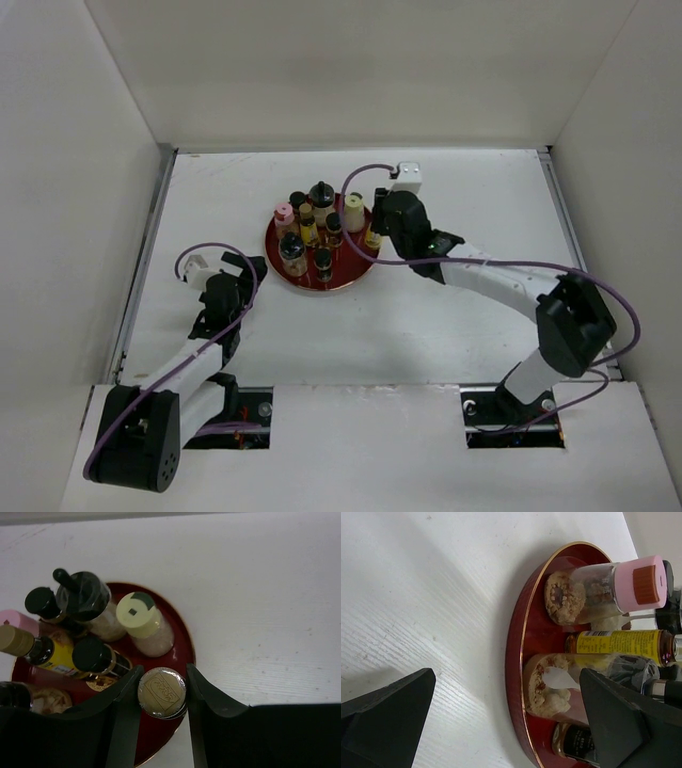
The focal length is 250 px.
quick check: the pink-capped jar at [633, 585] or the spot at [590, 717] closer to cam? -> spot at [590, 717]
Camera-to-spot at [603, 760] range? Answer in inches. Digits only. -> 4.3
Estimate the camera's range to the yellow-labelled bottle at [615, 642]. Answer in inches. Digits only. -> 10.1
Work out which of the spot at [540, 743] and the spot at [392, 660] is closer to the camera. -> spot at [392, 660]
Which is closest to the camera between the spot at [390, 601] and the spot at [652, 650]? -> spot at [390, 601]
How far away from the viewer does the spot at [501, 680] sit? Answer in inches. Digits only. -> 8.9
